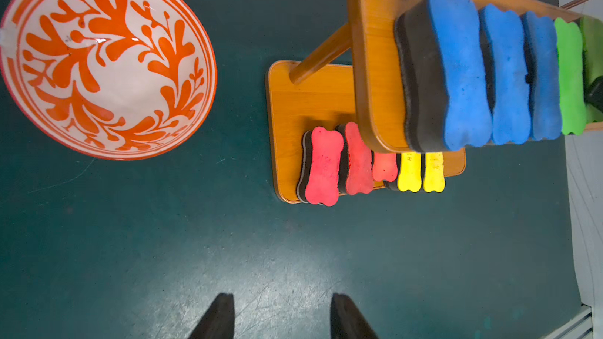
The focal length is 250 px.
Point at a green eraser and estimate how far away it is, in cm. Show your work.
Position in the image: (569, 42)
Endpoints: (567, 23), (574, 133)
Size in pixels = sqrt((574 - 567)^2 + (133 - 23)^2) = 110 px
Actual size: about 6.7 cm
Distance = focal length * actual size / size in pixels = 250 * 6.7 / 110 = 15.2 cm
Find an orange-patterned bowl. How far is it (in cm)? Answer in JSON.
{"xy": [108, 60], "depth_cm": 18.7}
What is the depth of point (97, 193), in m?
0.20
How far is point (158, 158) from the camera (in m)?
0.21
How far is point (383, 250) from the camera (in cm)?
30.7
